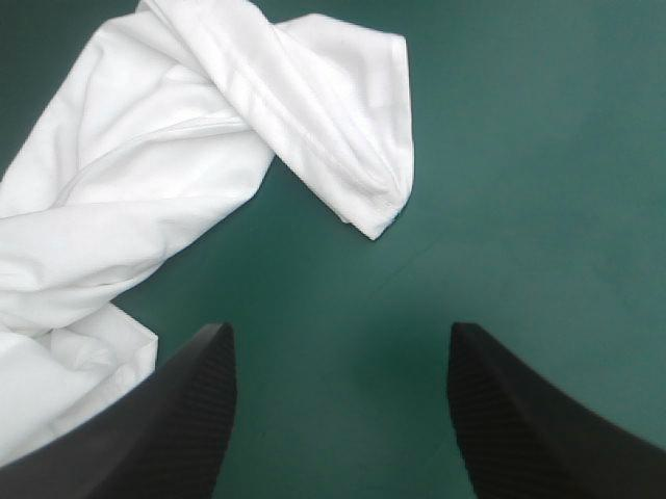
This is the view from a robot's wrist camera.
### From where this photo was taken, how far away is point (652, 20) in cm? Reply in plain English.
Point (652, 20) sits 29.1 centimetres from the camera.

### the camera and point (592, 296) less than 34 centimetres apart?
yep

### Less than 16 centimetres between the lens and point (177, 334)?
nope

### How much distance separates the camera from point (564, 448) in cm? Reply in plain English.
Looking through the camera, point (564, 448) is about 7.0 centimetres away.

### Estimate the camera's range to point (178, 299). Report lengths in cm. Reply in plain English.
From where the picture was taken, point (178, 299) is about 29.8 centimetres away.

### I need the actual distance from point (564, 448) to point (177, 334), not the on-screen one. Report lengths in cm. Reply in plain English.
The distance of point (564, 448) from point (177, 334) is about 25.6 centimetres.

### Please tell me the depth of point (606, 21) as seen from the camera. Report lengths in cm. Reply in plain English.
Point (606, 21) lies at roughly 29.5 centimetres from the camera.

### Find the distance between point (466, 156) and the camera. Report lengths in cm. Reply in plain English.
Point (466, 156) appears at a camera distance of 29.0 centimetres.

